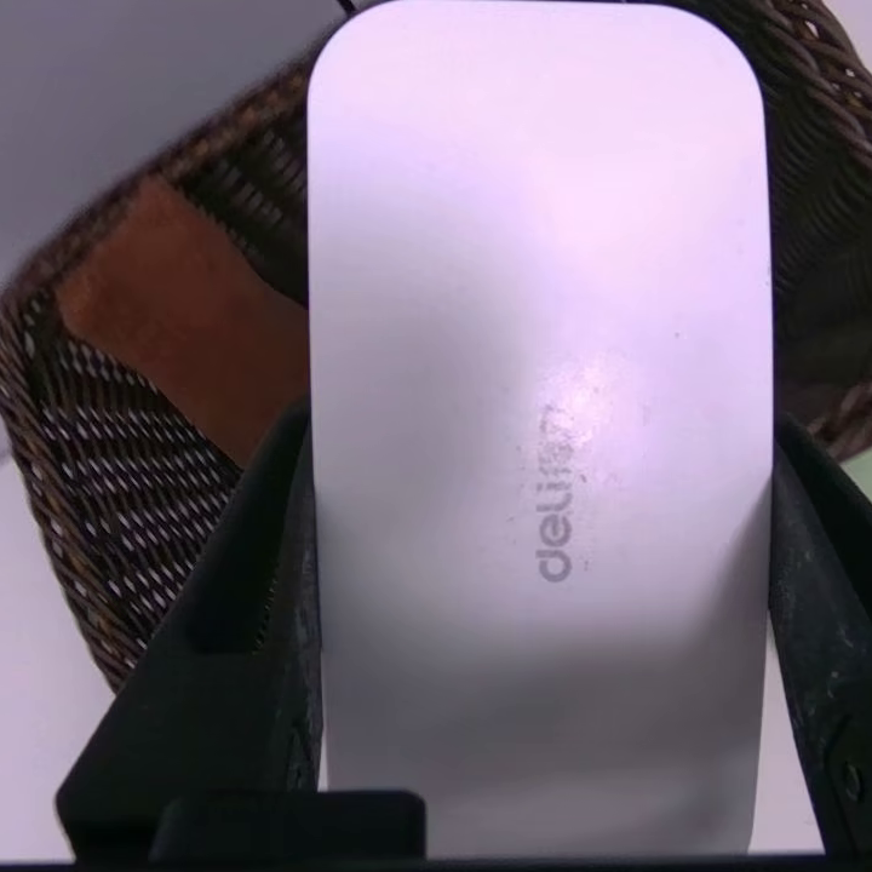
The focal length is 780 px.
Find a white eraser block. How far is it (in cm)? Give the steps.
Position in the image: (544, 294)
Edges: (312, 429), (771, 424)
Apparent size = √((771 - 312)² + (429 - 424)²) = 459 px
Actual size ≈ 6.9 cm
Depth = focal length · actual size / apparent size = 780 · 6.9 / 459 = 11.7 cm
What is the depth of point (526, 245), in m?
0.114
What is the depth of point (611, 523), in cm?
11.7
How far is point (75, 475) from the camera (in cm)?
28.9
